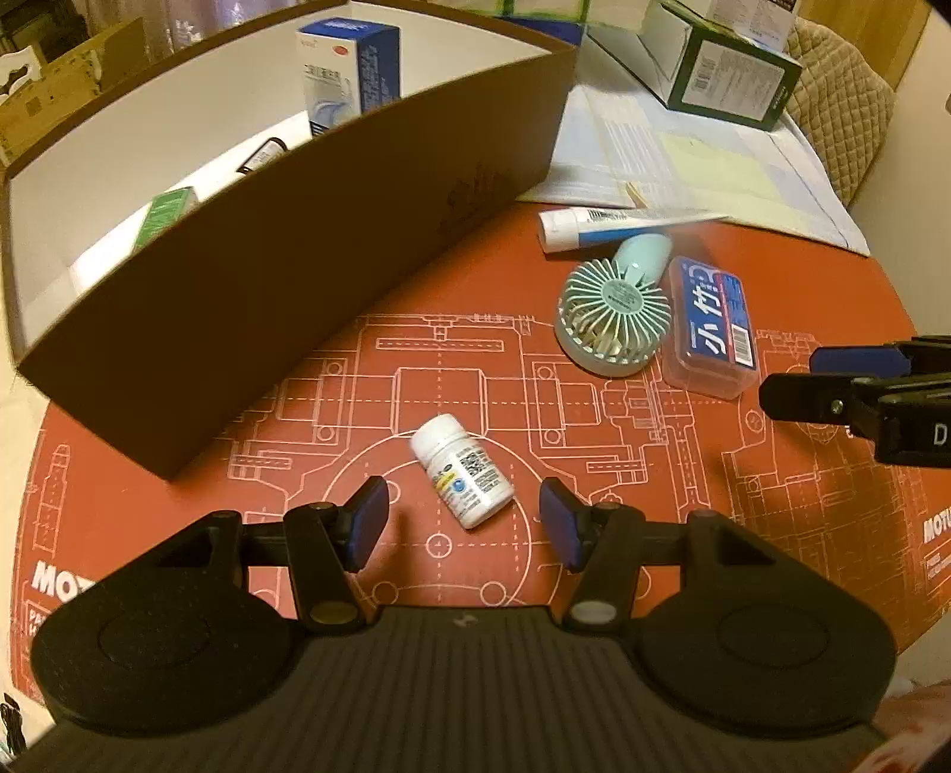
In the real world, the longest dimension of the small white pill bottle @ (x=467, y=478) is about 0.05 m.
The true width of the small white pill bottle @ (x=467, y=478) is 0.03 m.
Between the small white pill bottle @ (x=467, y=478) and the toothpaste tube @ (x=576, y=226), the distance is 0.18 m.
The small white pill bottle @ (x=467, y=478) has a depth from the camera of 0.18 m.
